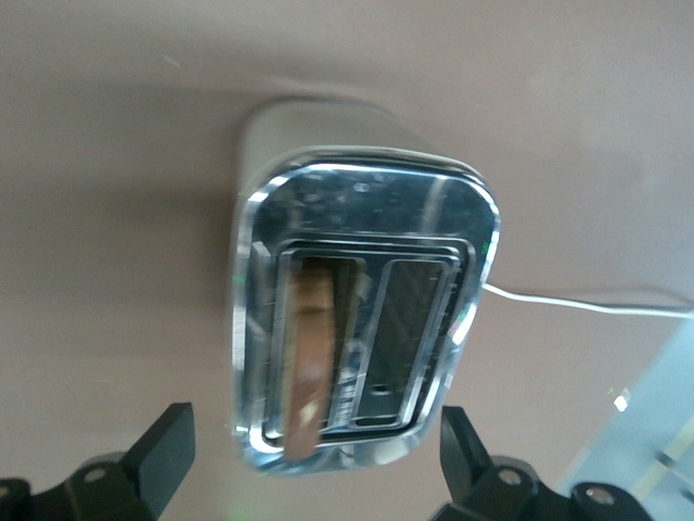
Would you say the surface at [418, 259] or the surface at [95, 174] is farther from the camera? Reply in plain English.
Of the surface at [418, 259] and the surface at [95, 174], the one with the larger depth is the surface at [95, 174].
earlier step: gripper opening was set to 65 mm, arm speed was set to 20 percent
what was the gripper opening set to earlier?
the gripper opening was set to 65 mm.
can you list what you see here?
a shiny toaster-like appliance with a brown item in one slot, a white cord, two dark gripper fingers and a pale surface.
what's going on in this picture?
a gripper's camera is looking down at a shiny two-slot appliance that looks like a toaster, with something brown in one of its slots.
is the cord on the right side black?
no, the cord is white.
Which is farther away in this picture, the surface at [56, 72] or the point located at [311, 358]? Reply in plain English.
From the camera's viewpoint, the farther of the surface at [56, 72] and the point located at [311, 358] is the surface at [56, 72].
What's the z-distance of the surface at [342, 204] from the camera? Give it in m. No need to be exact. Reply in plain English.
From where the picture was taken, the surface at [342, 204] is about 0.21 metres away.
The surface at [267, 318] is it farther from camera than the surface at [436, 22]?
Nope.
